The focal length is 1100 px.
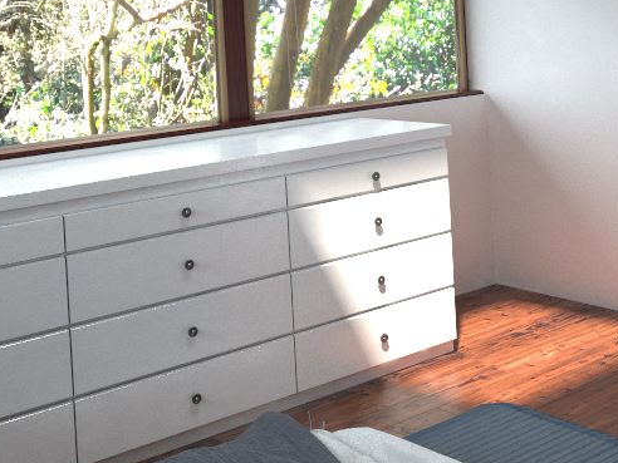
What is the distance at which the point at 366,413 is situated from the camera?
12.6 ft

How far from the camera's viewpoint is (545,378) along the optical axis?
4.01 m

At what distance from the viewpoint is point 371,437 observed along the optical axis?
2550 mm

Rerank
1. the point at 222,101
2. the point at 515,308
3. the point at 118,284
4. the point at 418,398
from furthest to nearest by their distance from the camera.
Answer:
the point at 515,308
the point at 222,101
the point at 418,398
the point at 118,284

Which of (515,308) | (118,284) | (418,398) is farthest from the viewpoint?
(515,308)

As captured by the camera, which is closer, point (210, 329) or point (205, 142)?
point (210, 329)

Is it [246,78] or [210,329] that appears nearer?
[210,329]

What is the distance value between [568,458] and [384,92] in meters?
2.57

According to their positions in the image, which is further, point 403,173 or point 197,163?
point 403,173

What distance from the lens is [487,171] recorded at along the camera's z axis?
5171 millimetres

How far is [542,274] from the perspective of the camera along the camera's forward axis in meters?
5.03

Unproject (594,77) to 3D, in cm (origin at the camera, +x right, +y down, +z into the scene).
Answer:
(122, -64, 456)

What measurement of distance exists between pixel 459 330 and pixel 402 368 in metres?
0.49

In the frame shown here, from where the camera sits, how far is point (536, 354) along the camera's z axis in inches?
168

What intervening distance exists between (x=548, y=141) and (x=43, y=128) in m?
2.17

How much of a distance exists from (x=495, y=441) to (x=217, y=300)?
48.0 inches

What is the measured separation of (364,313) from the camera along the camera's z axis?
4.06 meters

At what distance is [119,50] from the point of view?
4.12 metres

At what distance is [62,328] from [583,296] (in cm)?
240

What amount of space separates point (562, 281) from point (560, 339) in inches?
23.1

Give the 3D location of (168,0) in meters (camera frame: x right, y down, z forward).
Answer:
(-0.54, -0.88, 4.21)

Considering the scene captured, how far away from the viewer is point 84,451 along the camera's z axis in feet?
11.4

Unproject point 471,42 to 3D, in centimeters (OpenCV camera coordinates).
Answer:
(77, -89, 513)
